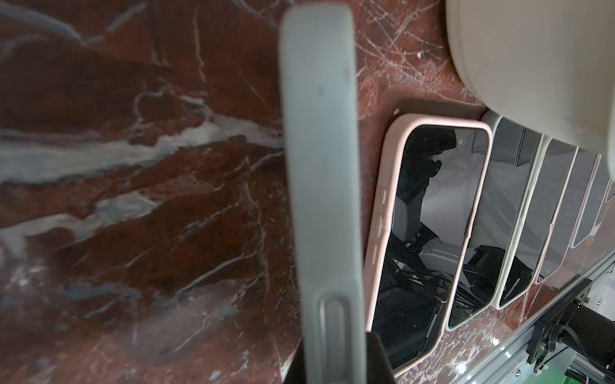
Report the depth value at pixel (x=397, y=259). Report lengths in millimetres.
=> About 147 millimetres from the camera.
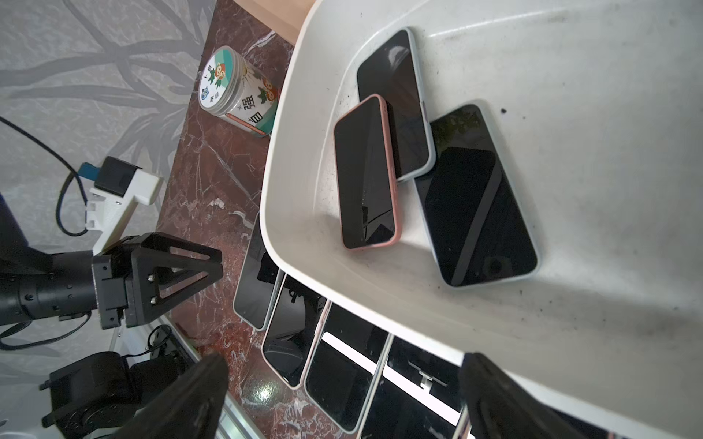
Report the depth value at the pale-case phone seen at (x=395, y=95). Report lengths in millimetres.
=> About 253 millimetres from the camera.
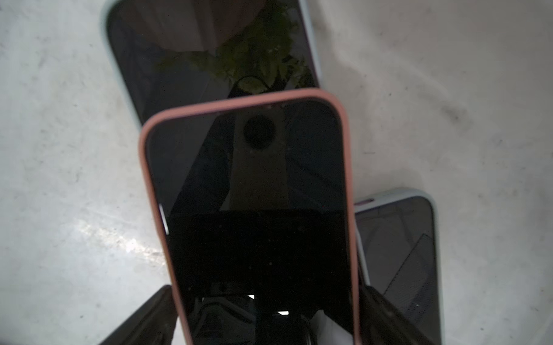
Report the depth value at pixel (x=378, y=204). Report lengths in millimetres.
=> About 104 millimetres from the camera.
